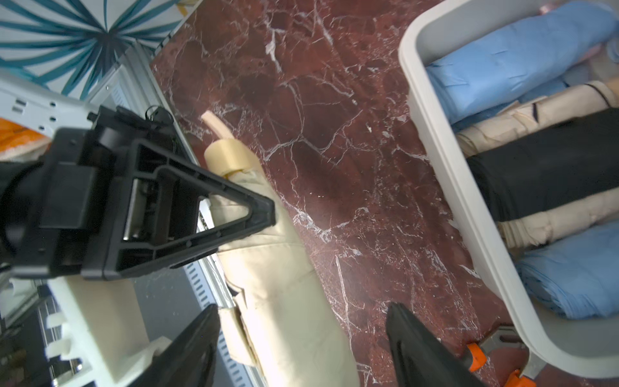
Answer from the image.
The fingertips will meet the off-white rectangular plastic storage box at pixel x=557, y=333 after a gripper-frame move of 201 millimetres to the right, 84 millimetres down and 46 millimetres forward.
